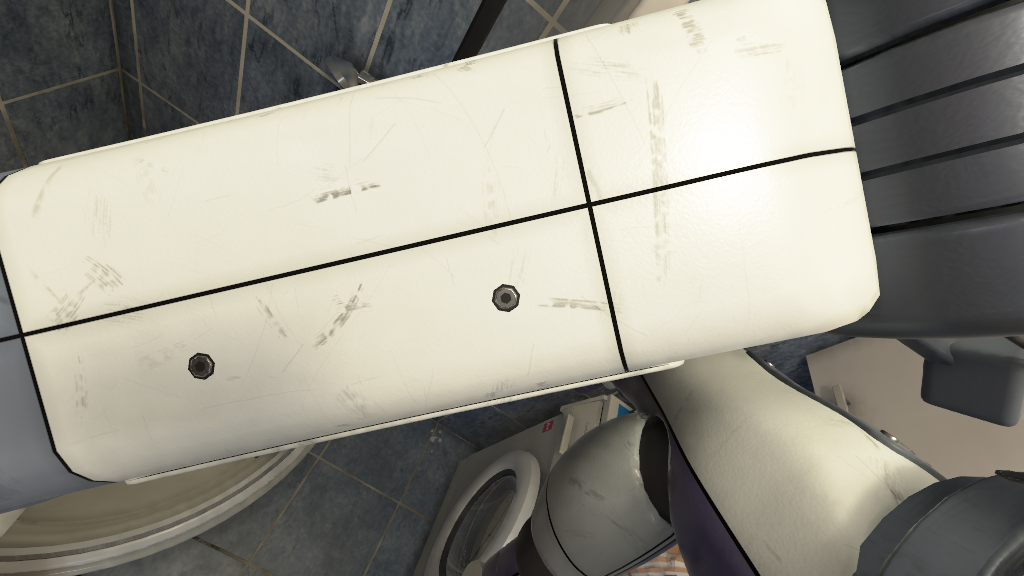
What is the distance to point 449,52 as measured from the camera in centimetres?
69.2

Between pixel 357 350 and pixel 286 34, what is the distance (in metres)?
0.93

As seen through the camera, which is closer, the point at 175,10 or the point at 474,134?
the point at 474,134

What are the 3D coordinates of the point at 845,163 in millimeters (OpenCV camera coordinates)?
(53, -20, 66)

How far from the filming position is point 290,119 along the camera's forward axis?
0.212ft

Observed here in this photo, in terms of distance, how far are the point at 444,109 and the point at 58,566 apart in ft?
4.07

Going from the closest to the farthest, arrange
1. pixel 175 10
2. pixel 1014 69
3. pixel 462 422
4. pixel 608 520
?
pixel 1014 69 < pixel 608 520 < pixel 175 10 < pixel 462 422

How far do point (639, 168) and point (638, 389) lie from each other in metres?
0.06

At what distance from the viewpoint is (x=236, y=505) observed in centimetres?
98.8

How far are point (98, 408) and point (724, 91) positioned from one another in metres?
0.11

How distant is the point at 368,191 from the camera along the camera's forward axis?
6.4 cm

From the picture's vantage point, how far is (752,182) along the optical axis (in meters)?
0.06

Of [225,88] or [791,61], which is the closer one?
[791,61]

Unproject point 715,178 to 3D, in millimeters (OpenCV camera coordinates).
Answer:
(30, -16, 62)

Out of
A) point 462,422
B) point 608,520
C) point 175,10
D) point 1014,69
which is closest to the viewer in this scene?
point 1014,69

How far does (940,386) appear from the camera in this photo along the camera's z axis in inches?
5.56

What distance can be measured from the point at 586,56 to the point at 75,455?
0.10 meters

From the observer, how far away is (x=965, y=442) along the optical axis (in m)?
0.58

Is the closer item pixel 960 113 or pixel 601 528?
pixel 960 113

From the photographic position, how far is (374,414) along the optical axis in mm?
68

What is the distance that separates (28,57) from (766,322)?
1.24 metres

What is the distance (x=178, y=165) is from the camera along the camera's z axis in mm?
64

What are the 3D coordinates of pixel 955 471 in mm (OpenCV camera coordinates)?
(611, 253, 571)
